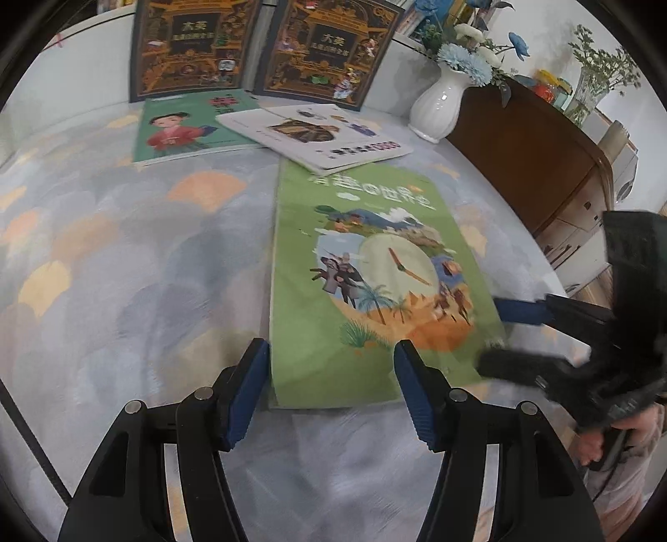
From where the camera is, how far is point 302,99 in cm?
36.4

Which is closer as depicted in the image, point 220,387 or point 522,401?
point 220,387

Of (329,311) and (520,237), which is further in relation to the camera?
(520,237)

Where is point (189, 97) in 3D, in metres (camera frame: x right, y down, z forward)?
(-0.215, -0.273, 0.270)

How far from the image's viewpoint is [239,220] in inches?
6.35

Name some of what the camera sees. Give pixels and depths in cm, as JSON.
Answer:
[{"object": "white book", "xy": [316, 137], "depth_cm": 25.7}, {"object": "green clock book", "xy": [375, 283], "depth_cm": 15.7}, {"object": "patterned cloth", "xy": [125, 270], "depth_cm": 11.4}]

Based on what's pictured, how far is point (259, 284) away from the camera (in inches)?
5.54

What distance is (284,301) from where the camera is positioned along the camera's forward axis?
13.4 cm

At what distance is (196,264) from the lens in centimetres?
13.4

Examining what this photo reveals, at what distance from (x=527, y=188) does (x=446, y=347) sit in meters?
0.456

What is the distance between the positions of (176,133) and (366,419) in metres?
0.302

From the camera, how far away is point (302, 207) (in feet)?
0.590

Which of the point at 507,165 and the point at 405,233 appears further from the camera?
the point at 507,165

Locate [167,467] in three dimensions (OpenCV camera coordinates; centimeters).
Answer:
(-7.3, 8.5, 7.2)

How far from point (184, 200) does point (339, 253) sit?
118 mm

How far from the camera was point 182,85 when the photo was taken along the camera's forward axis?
10.59 inches

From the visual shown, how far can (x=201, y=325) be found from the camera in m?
0.116

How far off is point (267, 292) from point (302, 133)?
8.00 inches
